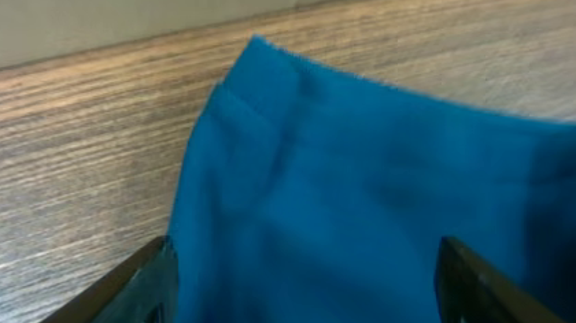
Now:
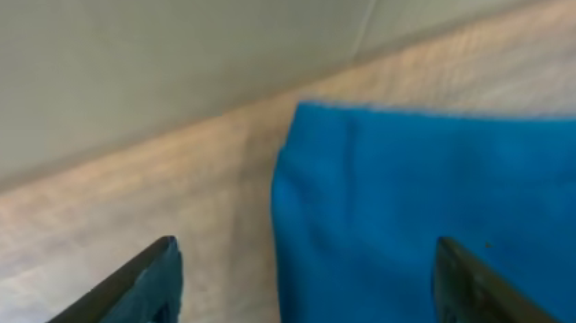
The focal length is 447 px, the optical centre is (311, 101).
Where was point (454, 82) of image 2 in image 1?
[400, 44]
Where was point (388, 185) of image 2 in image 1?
[311, 144]
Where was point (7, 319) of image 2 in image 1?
out of view
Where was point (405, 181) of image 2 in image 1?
[330, 142]
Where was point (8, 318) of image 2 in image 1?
out of view
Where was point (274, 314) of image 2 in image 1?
hidden
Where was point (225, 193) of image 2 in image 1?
[127, 133]
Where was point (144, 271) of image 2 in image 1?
on the gripper
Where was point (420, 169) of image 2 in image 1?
[348, 131]
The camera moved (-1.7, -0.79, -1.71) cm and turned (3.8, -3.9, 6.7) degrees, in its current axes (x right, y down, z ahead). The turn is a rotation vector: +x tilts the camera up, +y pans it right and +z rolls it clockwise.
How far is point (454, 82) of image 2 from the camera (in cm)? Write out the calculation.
In image 1: (400, 44)
Lens distortion: small
Without the rotation = (400, 44) rotated by (-3.8, 3.9, -6.7) degrees = (426, 61)
Parallax in x = 426 - 454 = -28 px
Pixels from centre = 426 - 311 = 115 px
Depth = (focal length * move right - pixels from centre * move ahead) / parallax = (447 * (-1.7) - 115 * (-1.71)) / (-28) = (-759.9 - (-196.65)) / (-28) = -563.25 / (-28) = 20.1 cm
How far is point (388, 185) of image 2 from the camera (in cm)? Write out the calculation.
In image 1: (311, 144)
Lens distortion: small
Without the rotation = (311, 144) rotated by (-3.8, 3.9, -6.7) degrees = (348, 172)
Parallax in x = 348 - 388 = -40 px
Pixels from centre = 348 - 311 = 37 px
Depth = (focal length * move right - pixels from centre * move ahead) / parallax = (447 * (-1.7) - 37 * (-1.71)) / (-40) = (-759.9 - (-63.27)) / (-40) = -696.63 / (-40) = 17.4 cm
